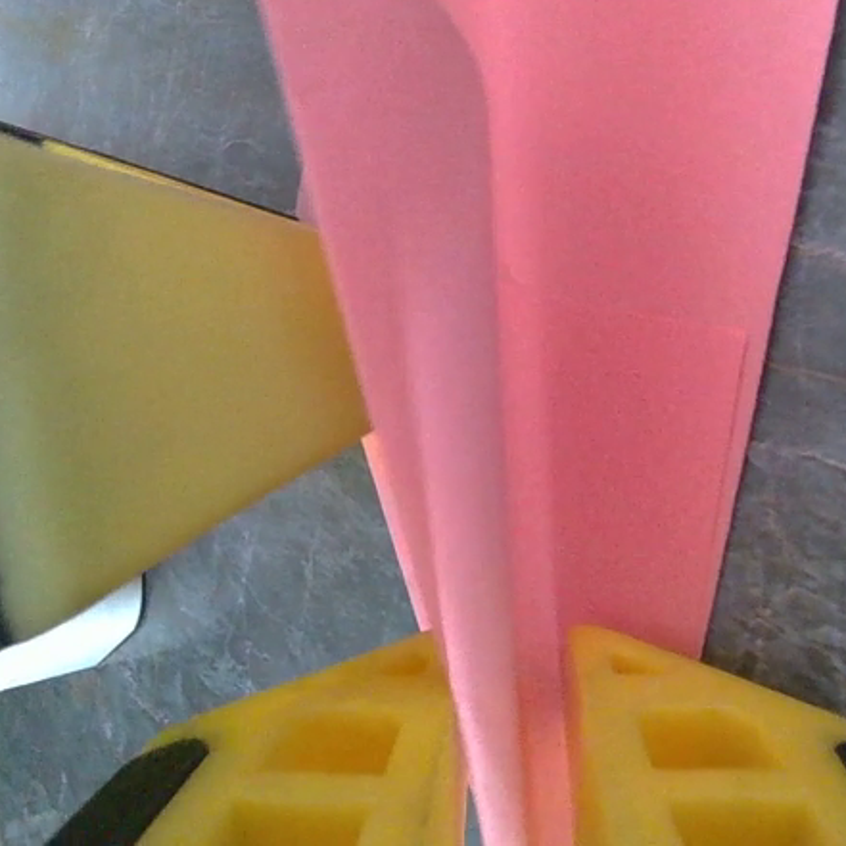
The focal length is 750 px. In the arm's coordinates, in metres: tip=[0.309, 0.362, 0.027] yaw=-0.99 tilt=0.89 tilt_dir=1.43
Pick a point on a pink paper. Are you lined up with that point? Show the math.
Pink paper: at (555, 117)
Where the gripper would land if lowered vertically: (520, 661)
Gap right in the picture: about 0.003 m
Gap up in the picture: about 0.071 m
Picture right, in the arm's axes = (cos(yaw), sin(yaw)) = (cos(-0.99), sin(-0.99)) = (0.549, -0.836)
Picture up, in the arm's axes = (-sin(yaw), cos(yaw)) = (0.836, 0.549)
Move = gap right * picture right + gap up * picture up = 0.003 * (0.549, -0.836) + 0.071 * (0.836, 0.549) = (0.061, 0.036) m
Goal = tip + move = (0.309, 0.362) + (0.061, 0.036) = (0.370, 0.398) m
Length of the move = sqrt(0.061^2 + 0.036^2) = 0.071 m
Lined up (within 0.02 m)? 0.071 >= 0.02, so no
